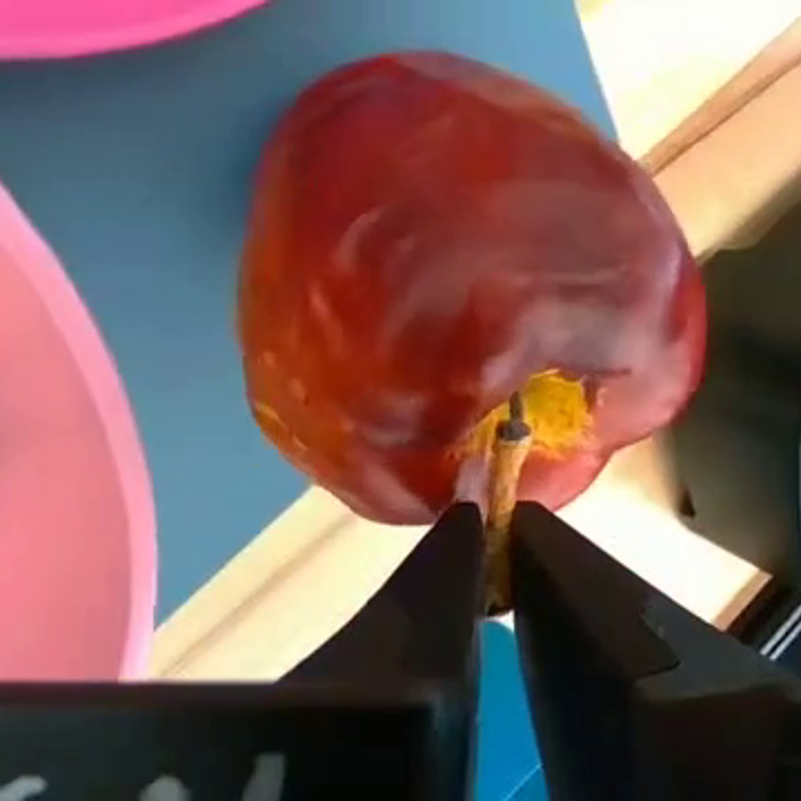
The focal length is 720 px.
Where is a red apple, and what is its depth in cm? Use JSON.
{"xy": [461, 292], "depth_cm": 9.6}
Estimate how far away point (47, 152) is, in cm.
13.1
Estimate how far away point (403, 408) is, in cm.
10.0
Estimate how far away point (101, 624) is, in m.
0.093
